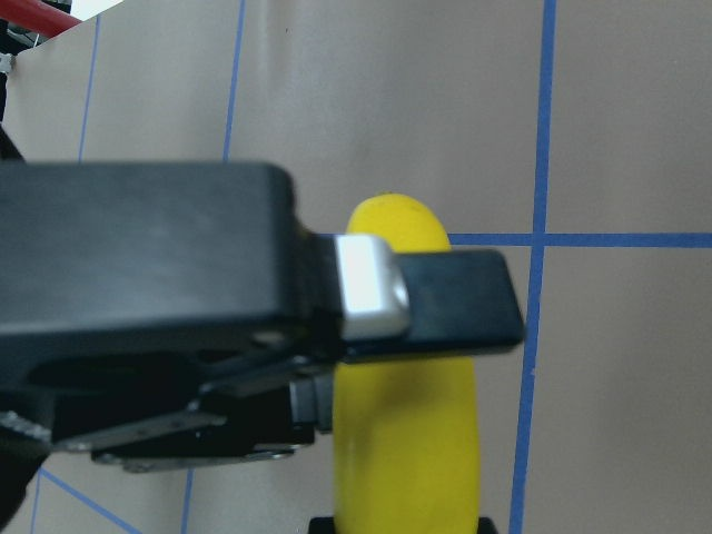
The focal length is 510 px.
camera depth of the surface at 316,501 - 51.0 centimeters
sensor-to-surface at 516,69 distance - 43.1 centimeters
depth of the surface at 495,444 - 40.9 centimeters
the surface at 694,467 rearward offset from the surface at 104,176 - 25.8 centimeters
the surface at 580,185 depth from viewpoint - 39.1 centimeters
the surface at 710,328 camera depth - 33.3 centimeters
